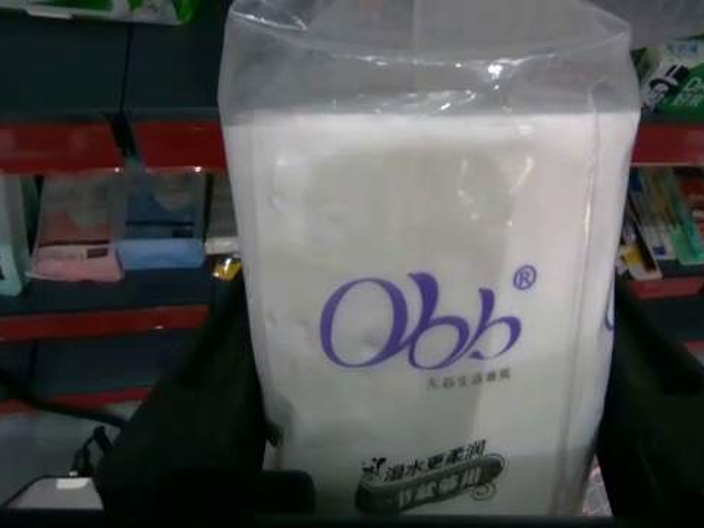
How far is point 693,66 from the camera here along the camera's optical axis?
35.8cm

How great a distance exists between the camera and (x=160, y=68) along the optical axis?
1.186 ft

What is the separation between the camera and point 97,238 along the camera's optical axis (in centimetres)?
71.0

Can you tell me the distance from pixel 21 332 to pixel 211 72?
553 mm

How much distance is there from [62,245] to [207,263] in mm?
198

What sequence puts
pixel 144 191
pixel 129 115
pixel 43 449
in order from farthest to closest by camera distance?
pixel 43 449 > pixel 144 191 > pixel 129 115

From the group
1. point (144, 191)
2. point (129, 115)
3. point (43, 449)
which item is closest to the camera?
point (129, 115)

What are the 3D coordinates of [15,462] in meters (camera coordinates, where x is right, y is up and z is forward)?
(-0.691, -0.409, 1.015)

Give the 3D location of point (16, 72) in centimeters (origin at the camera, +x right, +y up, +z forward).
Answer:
(-23.7, 13.6, 35.0)

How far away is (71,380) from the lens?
3.302 ft

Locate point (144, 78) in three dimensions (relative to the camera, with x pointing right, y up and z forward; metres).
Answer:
(-0.151, 0.135, 0.356)

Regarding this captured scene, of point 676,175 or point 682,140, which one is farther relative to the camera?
point 676,175

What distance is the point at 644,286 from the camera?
2.622 feet

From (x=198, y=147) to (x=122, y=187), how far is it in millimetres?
449

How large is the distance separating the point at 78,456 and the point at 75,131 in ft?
2.97

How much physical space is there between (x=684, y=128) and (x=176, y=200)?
0.65 m

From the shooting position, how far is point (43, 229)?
70.3 cm

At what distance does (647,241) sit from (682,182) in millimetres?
161

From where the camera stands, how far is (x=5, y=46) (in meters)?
0.36

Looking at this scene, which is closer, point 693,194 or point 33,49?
point 33,49

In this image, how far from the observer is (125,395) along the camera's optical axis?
103.1 cm

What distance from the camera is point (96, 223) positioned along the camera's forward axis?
0.72 metres
